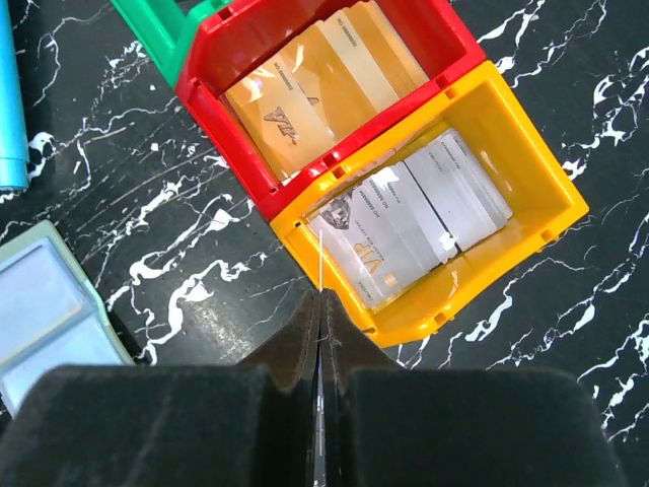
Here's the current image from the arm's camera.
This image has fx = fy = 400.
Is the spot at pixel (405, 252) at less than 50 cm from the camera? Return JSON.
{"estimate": true}
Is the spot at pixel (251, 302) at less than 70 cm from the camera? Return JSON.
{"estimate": true}
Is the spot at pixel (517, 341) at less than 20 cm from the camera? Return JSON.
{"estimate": false}
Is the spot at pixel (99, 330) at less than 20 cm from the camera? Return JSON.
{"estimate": false}
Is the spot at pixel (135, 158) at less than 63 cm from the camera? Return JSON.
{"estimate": true}
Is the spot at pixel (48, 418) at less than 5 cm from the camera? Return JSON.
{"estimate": true}
